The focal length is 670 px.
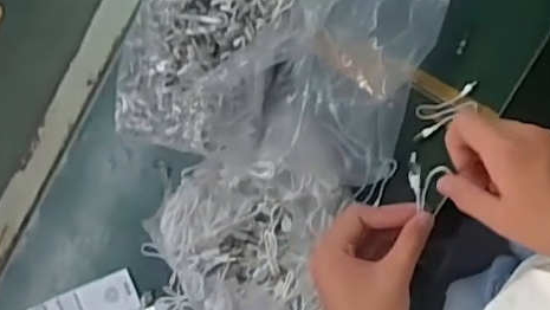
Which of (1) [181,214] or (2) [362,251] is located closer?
(2) [362,251]

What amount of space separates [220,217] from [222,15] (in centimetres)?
20.0

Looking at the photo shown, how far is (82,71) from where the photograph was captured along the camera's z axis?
2.543 feet

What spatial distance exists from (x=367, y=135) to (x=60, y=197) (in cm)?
36.2

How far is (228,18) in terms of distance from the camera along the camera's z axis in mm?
670

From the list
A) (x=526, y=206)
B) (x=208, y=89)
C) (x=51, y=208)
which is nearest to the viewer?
(x=526, y=206)

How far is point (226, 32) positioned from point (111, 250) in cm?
30.5

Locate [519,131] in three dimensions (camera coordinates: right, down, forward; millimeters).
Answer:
(157, -15, 413)

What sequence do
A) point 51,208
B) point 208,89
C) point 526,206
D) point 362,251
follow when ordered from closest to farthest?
point 526,206 → point 362,251 → point 208,89 → point 51,208

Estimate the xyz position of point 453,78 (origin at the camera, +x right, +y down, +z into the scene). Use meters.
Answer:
(0.189, -0.081, 0.692)

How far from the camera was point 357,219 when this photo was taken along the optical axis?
1.579ft

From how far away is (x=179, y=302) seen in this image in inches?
30.12

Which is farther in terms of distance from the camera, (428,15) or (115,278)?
(115,278)

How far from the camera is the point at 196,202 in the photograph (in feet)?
2.281

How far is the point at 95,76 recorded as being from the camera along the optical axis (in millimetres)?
778

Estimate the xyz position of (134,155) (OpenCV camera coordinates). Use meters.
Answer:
(-0.157, 0.002, 0.787)

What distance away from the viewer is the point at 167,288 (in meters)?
0.772

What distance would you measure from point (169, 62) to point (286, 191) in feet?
0.554

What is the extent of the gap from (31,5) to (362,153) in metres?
0.424

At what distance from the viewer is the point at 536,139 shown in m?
0.405

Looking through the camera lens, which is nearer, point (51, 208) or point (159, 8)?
point (159, 8)

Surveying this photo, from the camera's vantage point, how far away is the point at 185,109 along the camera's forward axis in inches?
25.91

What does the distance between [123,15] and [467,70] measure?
380mm
